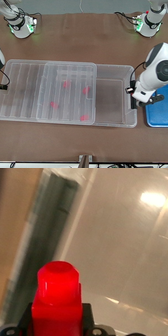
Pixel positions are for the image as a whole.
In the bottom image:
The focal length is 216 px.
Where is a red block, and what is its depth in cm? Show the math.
Pixel: (56, 307)
Edge pixels: (32, 308), (82, 308)
Apparent span = 82 − 32 = 50 px
True span ≈ 3.1 cm
Depth = focal length × true span / apparent span = 216 × 3.1 / 50 = 13.4 cm
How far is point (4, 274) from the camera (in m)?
0.405
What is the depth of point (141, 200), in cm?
35.7
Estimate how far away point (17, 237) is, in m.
0.386
